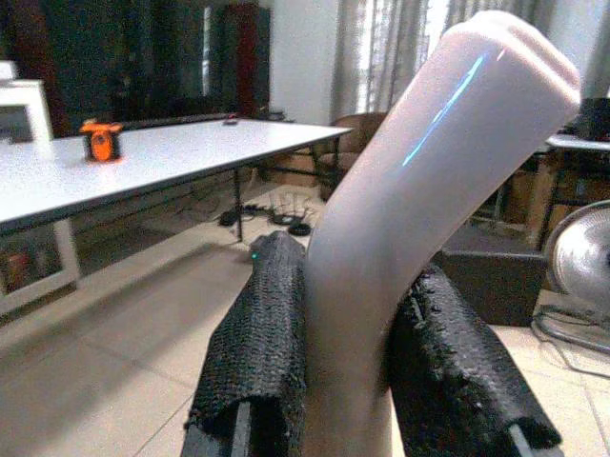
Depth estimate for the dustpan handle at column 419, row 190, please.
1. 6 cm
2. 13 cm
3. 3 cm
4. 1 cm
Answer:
1. 6 cm
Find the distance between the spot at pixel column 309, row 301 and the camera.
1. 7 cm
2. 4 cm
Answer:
1. 7 cm
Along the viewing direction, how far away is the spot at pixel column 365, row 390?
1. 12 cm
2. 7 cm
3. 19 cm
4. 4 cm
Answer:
2. 7 cm
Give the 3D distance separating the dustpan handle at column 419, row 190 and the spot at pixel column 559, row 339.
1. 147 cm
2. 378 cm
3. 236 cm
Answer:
1. 147 cm
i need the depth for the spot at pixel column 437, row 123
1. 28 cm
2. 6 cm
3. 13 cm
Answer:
2. 6 cm
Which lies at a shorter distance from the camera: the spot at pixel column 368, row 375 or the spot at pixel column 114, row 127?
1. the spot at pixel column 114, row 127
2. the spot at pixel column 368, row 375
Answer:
2. the spot at pixel column 368, row 375
